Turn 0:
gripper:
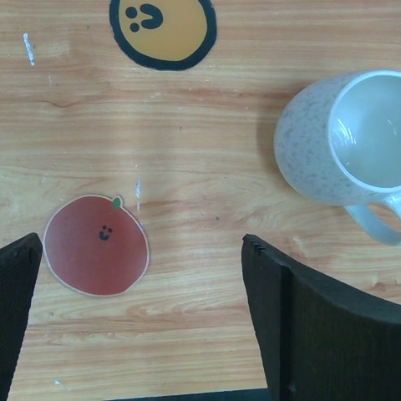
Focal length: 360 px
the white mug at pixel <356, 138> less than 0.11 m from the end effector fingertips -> No
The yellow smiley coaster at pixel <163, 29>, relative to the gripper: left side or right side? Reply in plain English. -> The yellow smiley coaster at pixel <163, 29> lies to the gripper's right.
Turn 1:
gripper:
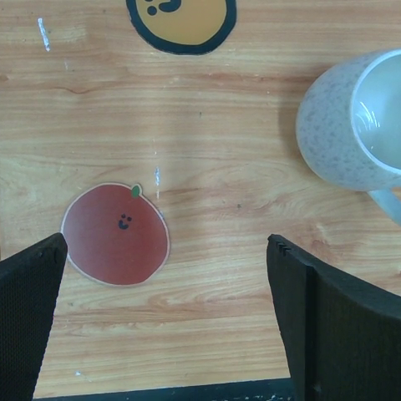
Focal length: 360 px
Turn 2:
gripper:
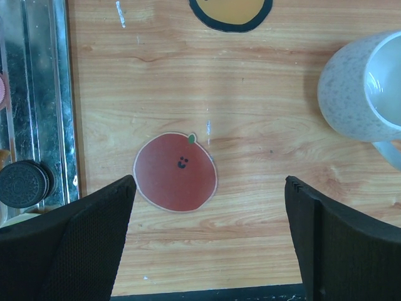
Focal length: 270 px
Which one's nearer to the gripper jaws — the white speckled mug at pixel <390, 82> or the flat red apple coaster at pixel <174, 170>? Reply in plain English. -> From the fingertips, the nearer of the white speckled mug at pixel <390, 82> and the flat red apple coaster at pixel <174, 170> is the flat red apple coaster.
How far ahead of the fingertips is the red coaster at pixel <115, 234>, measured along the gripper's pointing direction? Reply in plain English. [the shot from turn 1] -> Looking down the gripper's axis, the fingertips are behind the red coaster at pixel <115, 234> by 0.085 m.
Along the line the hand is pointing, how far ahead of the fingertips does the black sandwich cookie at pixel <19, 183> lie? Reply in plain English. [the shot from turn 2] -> In the gripper's forward direction, the gap from the tips to the black sandwich cookie at pixel <19, 183> measures 0.059 m.
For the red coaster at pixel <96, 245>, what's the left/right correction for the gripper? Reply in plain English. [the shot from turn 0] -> The lateral move that lines the hand up with the red coaster at pixel <96, 245> is 0.044 m left.
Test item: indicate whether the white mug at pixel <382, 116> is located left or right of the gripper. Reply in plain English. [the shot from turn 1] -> With respect to the fingers, the white mug at pixel <382, 116> is located on the right.
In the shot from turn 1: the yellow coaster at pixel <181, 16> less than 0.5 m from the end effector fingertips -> Yes
